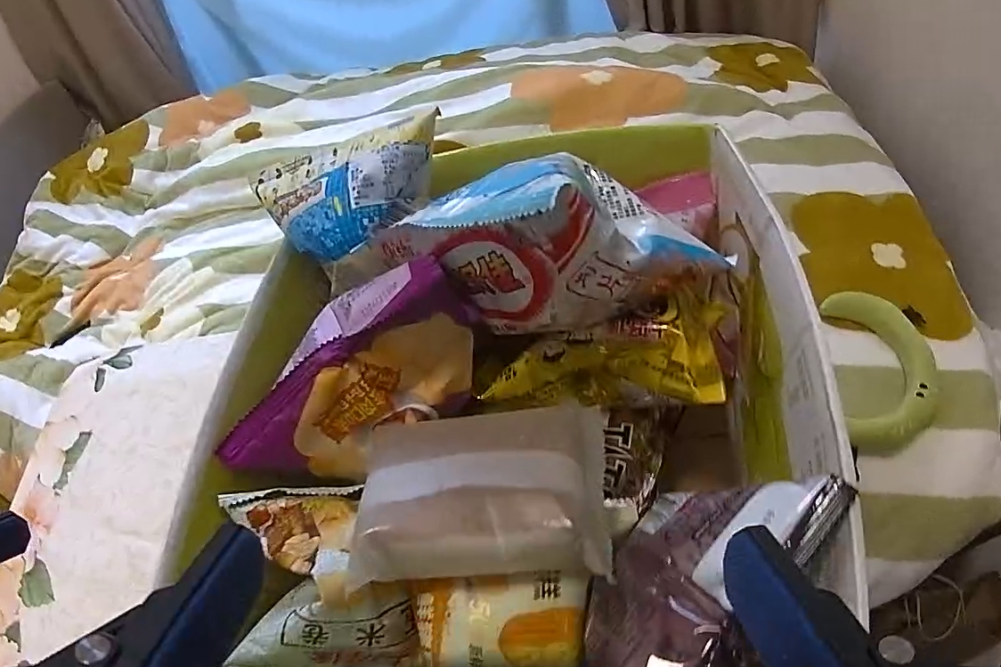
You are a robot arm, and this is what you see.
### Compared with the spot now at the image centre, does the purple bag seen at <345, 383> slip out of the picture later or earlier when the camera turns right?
earlier

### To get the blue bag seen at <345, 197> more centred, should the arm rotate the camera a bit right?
no

